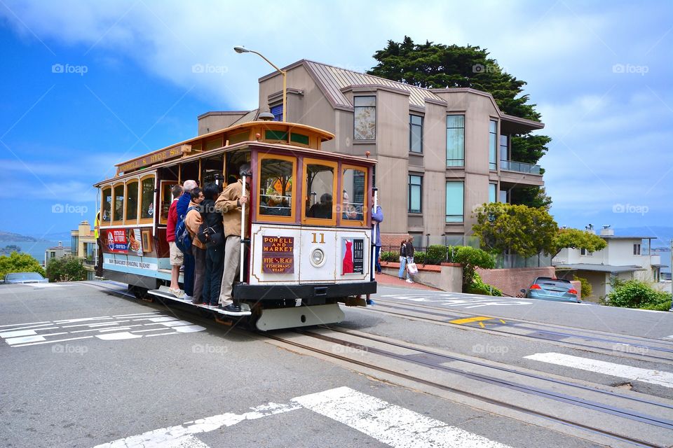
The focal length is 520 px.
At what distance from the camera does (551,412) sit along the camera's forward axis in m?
4.91

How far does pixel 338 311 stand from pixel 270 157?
3007mm

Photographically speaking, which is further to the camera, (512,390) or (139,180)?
(139,180)

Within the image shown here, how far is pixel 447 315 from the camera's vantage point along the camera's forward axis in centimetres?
1089

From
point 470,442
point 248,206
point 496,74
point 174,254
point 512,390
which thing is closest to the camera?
point 470,442

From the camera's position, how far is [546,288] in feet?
60.8

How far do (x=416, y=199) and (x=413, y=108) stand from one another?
16.5 ft

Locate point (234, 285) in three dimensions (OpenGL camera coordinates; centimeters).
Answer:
(-153, -92, -783)

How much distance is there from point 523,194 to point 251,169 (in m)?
36.5

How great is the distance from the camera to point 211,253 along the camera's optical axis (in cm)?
827

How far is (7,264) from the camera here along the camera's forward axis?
57.5 m

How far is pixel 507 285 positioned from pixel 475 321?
1858 cm

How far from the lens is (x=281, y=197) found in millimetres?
8141

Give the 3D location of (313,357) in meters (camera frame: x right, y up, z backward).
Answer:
(-0.31, -1.77, -6.93)

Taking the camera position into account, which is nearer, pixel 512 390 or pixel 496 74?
pixel 512 390

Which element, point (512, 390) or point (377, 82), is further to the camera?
point (377, 82)

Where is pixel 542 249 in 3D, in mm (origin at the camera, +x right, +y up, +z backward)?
(12007, -1493, -30516)

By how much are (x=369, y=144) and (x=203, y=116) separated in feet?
47.5

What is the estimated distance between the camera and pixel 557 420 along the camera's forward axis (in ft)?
15.4

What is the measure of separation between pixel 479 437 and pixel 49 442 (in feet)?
11.2

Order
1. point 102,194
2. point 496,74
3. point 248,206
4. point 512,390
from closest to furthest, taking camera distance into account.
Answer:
point 512,390, point 248,206, point 102,194, point 496,74

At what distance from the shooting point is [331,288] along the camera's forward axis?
840 cm

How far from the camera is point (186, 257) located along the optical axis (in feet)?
31.0
